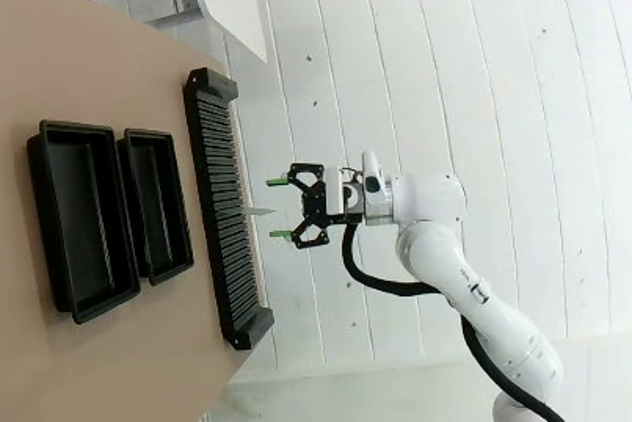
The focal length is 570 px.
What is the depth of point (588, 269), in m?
1.859
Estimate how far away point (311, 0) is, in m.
1.969
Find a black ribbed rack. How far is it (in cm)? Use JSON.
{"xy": [245, 319], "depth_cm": 101.0}
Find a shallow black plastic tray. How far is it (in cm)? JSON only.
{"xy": [74, 157], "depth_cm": 57.3}
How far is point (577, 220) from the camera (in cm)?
184.6
